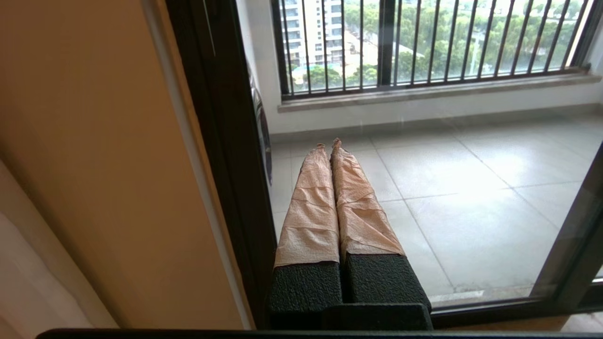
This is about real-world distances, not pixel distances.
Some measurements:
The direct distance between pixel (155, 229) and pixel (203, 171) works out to 5.4 inches.
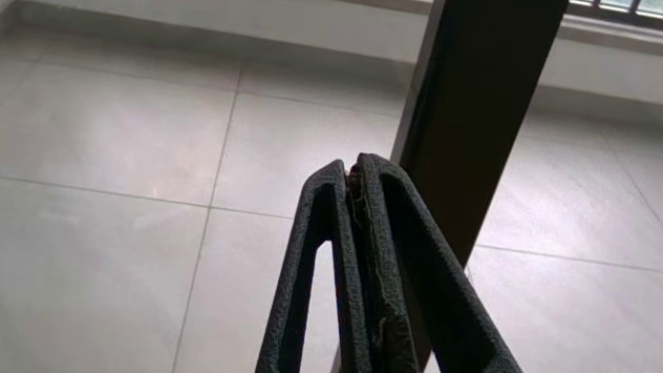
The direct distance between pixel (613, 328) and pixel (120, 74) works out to 54.5 inches.
